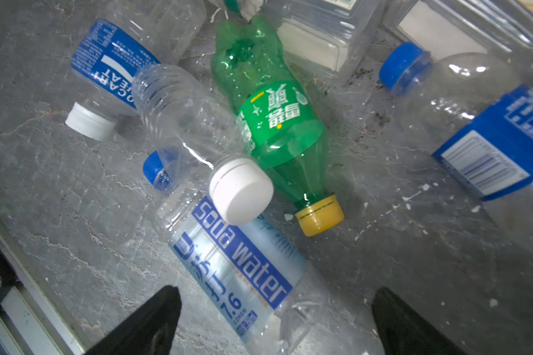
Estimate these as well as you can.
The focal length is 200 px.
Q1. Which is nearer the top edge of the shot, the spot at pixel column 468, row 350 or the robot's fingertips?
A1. the robot's fingertips

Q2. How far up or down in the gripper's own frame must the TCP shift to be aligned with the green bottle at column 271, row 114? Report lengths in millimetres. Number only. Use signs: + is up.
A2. 65

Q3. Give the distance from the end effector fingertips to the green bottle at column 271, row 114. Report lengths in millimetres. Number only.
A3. 95

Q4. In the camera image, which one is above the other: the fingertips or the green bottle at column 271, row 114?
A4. the green bottle at column 271, row 114

